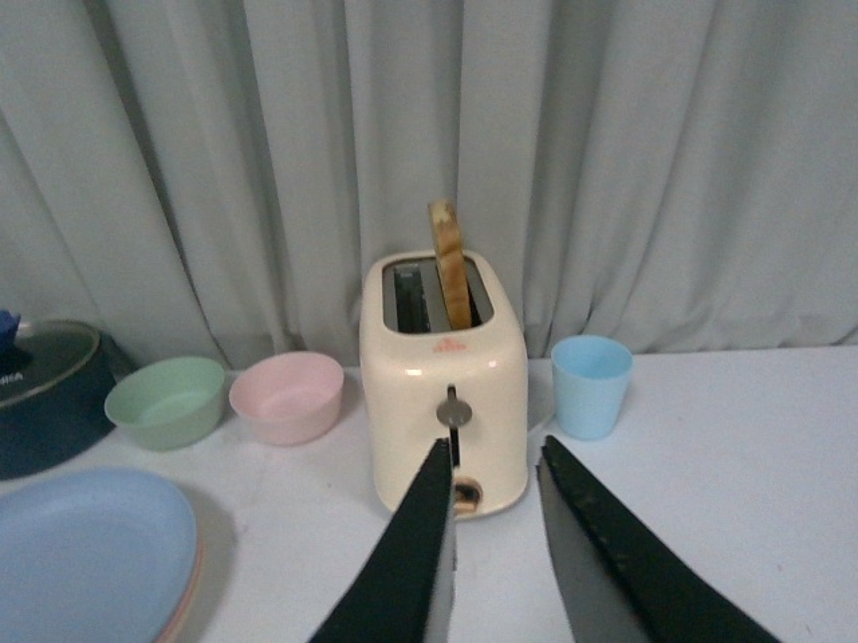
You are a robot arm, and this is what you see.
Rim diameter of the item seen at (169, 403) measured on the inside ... 106 mm
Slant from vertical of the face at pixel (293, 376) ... 30°
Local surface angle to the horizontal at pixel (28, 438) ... 87°
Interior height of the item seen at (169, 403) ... 42 mm
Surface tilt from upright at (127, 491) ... 39°
